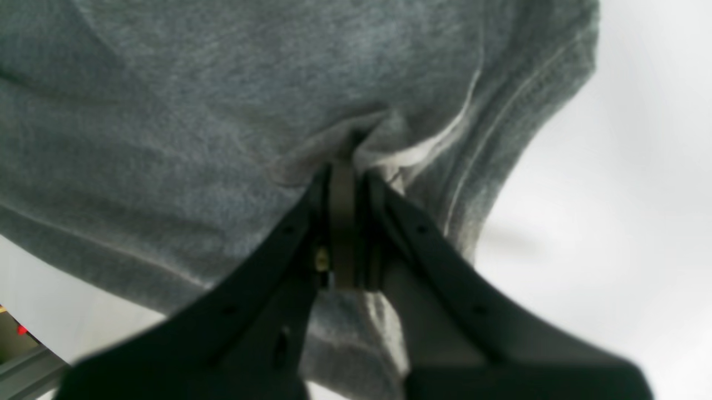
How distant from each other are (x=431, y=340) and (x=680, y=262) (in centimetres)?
11.5

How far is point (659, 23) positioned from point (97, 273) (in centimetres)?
27.5

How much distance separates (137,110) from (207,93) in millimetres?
41

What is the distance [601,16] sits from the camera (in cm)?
10.6

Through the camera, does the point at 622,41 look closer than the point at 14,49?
Yes

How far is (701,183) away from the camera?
4.20 inches

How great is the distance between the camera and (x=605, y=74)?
10.9cm

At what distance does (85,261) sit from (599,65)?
259mm

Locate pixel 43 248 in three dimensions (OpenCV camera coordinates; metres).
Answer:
(-0.180, 0.027, 0.173)

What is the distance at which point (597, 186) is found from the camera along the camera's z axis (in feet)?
0.379

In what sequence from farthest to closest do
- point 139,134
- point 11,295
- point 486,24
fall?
point 11,295 → point 139,134 → point 486,24

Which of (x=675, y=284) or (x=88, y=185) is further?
(x=88, y=185)

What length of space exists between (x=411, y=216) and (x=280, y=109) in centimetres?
7.2

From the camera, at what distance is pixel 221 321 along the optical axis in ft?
0.181

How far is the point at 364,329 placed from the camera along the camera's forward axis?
136mm

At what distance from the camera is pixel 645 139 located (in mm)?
109

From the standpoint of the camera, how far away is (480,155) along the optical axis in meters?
0.108

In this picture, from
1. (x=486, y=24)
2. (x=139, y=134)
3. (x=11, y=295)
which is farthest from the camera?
(x=11, y=295)

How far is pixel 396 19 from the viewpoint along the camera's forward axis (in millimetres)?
112

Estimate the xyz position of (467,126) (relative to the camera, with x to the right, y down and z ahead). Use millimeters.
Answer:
(39, -26, 109)

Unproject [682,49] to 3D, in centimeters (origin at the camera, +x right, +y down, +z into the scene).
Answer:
(11.1, -5.2, 10.1)

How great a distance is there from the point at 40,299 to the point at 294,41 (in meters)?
0.264

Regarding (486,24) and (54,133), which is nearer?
(486,24)
